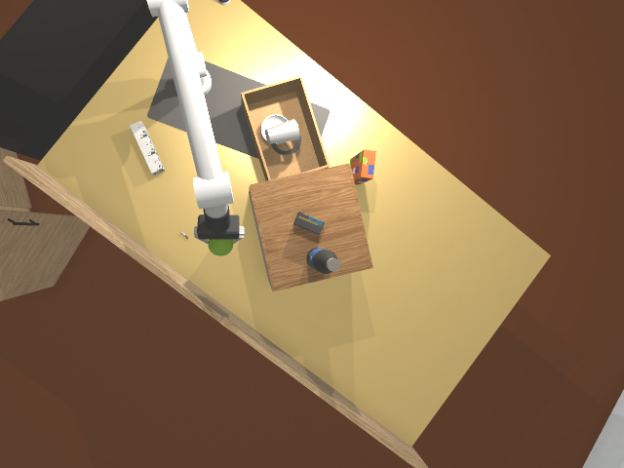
Q1. Give me the range from the camera to the point at (319, 235). Tell me briefly.
A1. I'd say 1.15 m.

Q2. Roughly how far is the box at (363, 166) from the cup at (283, 132) in the actual scene? Tell me briefly.
A2. ~0.27 m

Q3. Give me the direct distance from the point at (323, 181) to the bottle at (323, 260). Tell me briefly.
A3. The distance is about 0.28 m.

Q4. What's the distance from my viewpoint to the point at (303, 111)? Tell me briefly.
A4. 1.37 m.

